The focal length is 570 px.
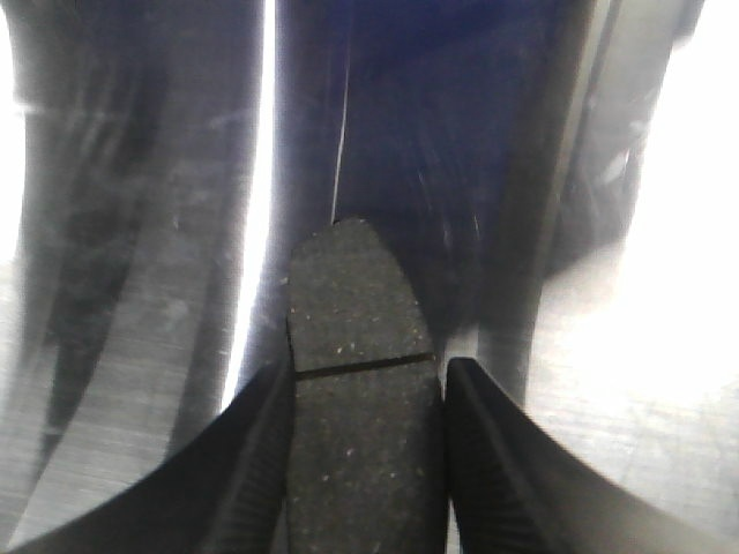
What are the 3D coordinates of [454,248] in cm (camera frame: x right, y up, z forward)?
(2.7, 0.3, 17.9)

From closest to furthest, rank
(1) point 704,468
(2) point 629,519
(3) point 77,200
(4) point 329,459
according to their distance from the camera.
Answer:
(2) point 629,519, (4) point 329,459, (1) point 704,468, (3) point 77,200

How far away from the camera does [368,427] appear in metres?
0.111

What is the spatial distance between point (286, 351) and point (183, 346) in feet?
0.103

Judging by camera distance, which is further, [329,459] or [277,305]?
[277,305]

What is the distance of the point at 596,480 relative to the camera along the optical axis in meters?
0.073

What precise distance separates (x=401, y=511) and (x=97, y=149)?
155 mm

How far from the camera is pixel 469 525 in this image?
94 mm

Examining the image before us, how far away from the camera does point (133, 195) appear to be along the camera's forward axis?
7.30 inches

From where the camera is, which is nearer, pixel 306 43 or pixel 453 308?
pixel 453 308

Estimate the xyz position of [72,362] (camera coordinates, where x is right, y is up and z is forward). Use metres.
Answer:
(-0.088, -0.031, 0.171)

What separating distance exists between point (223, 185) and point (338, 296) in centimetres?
7.4

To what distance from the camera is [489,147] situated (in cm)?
18.5

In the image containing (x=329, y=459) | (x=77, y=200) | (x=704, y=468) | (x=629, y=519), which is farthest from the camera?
(x=77, y=200)

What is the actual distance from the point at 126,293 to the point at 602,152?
155mm

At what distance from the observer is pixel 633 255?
0.581 ft

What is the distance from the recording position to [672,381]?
16.7cm

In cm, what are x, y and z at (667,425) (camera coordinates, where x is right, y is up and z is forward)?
(8.7, -4.9, 16.6)

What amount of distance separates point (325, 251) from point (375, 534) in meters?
0.067

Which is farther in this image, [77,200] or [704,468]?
[77,200]

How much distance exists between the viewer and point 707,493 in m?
0.162

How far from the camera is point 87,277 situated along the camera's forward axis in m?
0.179

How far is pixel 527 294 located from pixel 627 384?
38 mm
